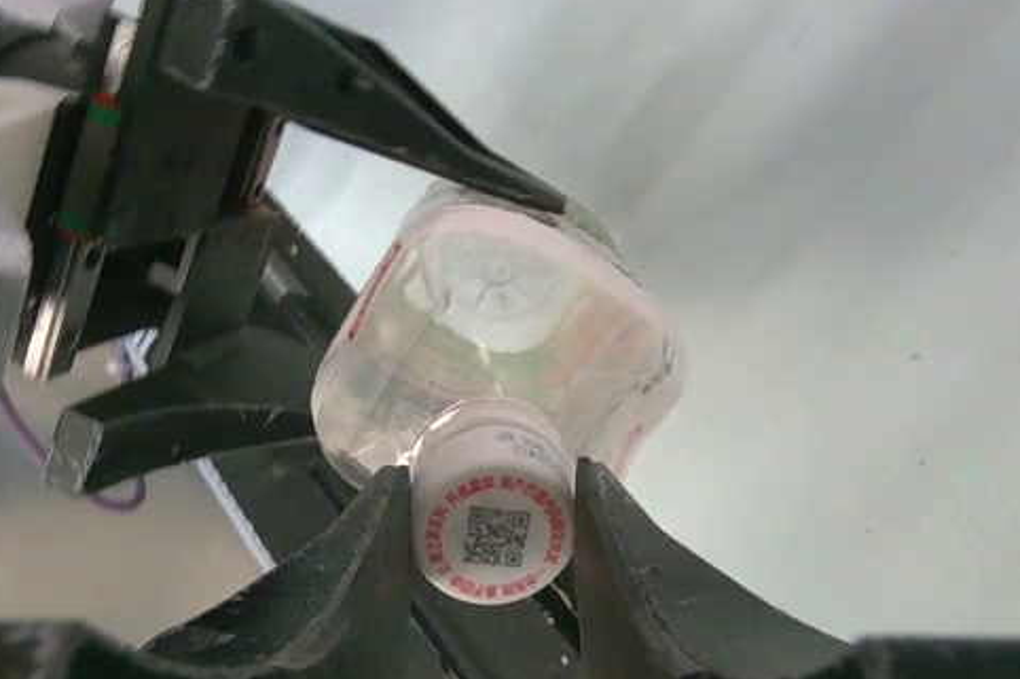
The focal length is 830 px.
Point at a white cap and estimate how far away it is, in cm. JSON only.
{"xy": [489, 464], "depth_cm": 13.7}
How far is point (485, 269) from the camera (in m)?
0.186
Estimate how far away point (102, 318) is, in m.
0.203
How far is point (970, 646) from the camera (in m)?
0.034
